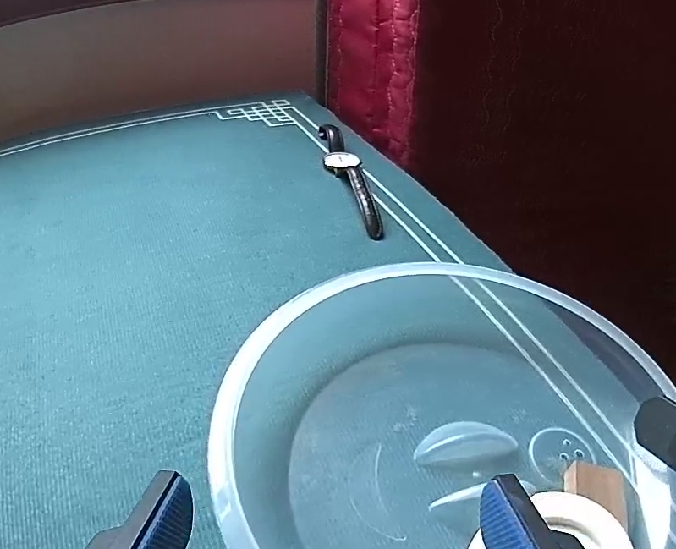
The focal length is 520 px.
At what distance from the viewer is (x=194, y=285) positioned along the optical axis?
0.991 ft

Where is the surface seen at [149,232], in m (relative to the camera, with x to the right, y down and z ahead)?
(-0.129, -0.031, 0.341)

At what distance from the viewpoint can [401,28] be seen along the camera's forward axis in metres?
0.406

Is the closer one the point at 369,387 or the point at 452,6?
the point at 369,387

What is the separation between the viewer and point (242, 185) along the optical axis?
400 mm

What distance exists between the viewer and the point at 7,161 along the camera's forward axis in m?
0.422

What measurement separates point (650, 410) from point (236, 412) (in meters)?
0.153

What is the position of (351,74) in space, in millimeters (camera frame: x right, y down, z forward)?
(14, -205, 505)

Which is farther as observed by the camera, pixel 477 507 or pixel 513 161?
pixel 513 161

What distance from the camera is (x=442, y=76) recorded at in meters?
0.414

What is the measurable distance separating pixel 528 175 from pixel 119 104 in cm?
45.4

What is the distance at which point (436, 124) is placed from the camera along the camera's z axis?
43.7 cm

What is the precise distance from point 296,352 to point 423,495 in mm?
87

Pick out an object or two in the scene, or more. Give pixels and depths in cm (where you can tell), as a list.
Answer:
- red curtain (502, 24): 40.2 cm
- brown wooden block (599, 485): 19.7 cm
- black wristwatch (355, 184): 38.6 cm
- clear plastic bowl (224, 447)

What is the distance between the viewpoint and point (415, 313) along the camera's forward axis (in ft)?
0.923

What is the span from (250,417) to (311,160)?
290mm

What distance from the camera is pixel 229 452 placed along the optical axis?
17.7cm

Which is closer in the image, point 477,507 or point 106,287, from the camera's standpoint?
point 477,507
